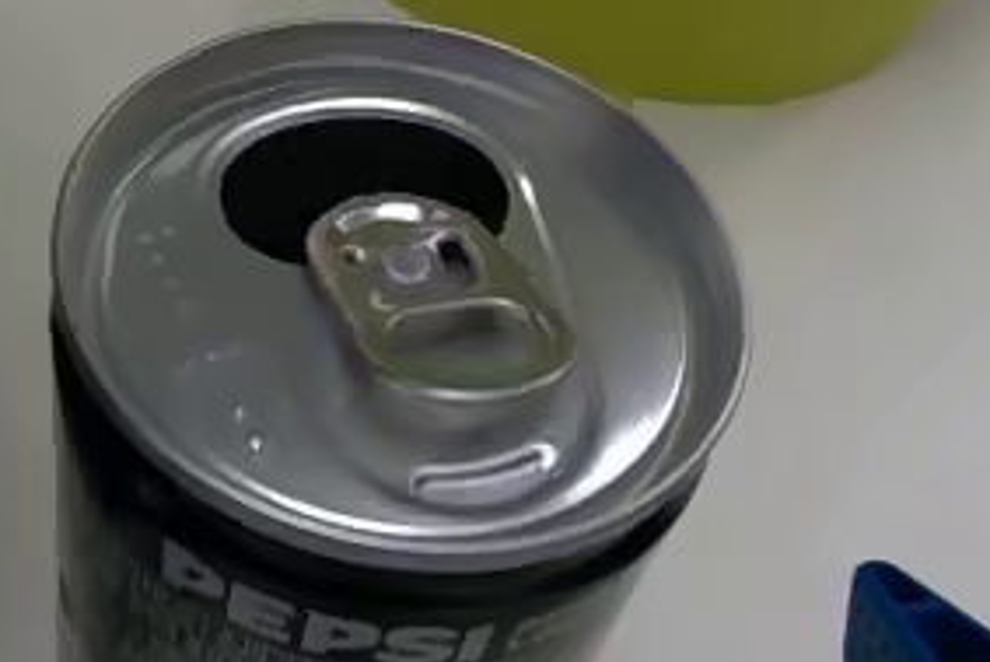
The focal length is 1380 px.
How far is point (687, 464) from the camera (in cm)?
9.5
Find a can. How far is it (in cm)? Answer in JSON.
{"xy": [393, 502], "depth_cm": 9.0}
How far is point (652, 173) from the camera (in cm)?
11.4
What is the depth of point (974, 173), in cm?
27.8
